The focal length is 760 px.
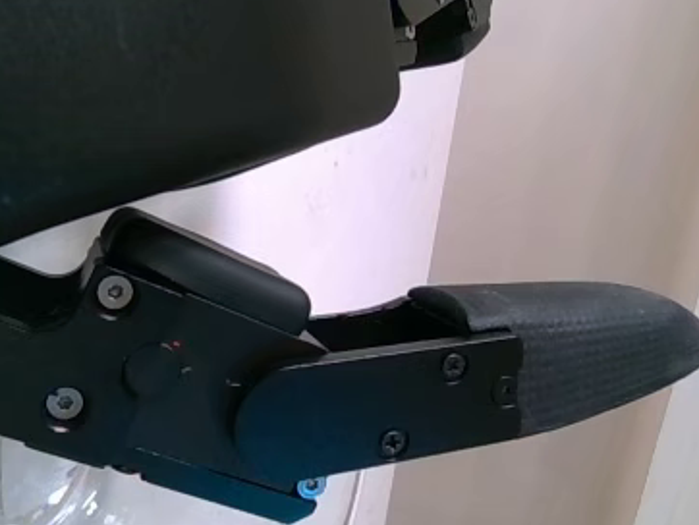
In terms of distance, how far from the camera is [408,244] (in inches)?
20.05

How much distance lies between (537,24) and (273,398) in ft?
1.79

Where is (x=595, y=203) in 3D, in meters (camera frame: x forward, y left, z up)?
(0.593, -0.191, 0.046)

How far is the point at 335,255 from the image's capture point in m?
0.36

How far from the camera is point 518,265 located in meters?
0.62

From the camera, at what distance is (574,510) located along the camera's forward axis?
633 mm

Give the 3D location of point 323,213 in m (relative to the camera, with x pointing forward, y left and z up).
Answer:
(0.335, 0.012, 0.022)

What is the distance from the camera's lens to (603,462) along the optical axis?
621mm

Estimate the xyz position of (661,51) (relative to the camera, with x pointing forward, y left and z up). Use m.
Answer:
(0.562, -0.229, 0.155)

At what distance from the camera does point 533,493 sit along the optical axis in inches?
25.07

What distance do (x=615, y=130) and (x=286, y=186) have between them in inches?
14.74

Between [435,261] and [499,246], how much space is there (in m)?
0.05

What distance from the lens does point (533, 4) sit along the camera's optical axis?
57.7 centimetres

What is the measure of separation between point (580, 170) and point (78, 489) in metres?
0.50

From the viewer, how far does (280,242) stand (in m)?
0.29

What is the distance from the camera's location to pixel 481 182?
24.00 inches

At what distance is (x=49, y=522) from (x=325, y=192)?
0.662 feet
